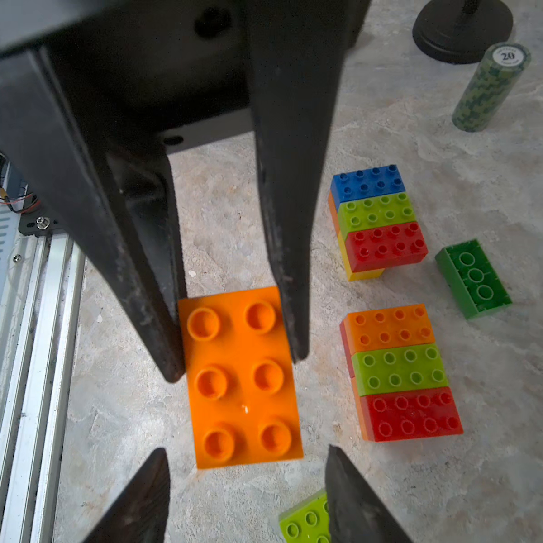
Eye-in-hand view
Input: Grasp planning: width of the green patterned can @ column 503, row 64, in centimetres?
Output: about 4.0cm
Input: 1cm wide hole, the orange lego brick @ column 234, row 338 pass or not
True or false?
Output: false
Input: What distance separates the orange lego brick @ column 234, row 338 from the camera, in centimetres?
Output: about 9.4cm
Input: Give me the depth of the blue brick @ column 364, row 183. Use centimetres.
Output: about 30.4cm
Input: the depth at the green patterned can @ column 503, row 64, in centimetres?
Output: about 30.5cm
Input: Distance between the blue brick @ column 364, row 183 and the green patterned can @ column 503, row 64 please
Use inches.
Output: about 7.0in
